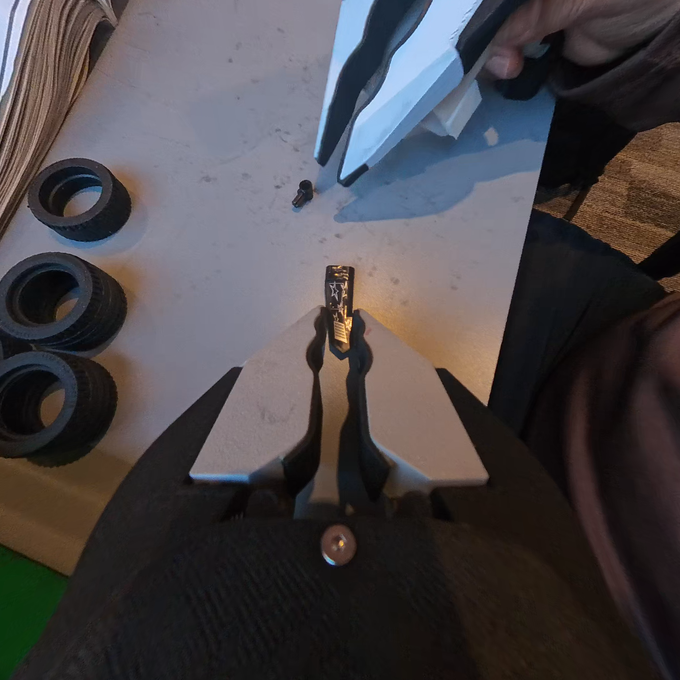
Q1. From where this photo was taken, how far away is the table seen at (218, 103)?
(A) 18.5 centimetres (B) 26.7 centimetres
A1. (A)

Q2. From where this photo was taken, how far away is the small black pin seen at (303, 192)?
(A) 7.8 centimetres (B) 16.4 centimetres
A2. (B)

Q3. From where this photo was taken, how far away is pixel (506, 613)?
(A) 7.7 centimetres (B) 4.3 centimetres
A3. (B)

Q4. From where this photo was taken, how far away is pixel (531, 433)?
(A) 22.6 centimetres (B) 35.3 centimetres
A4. (A)

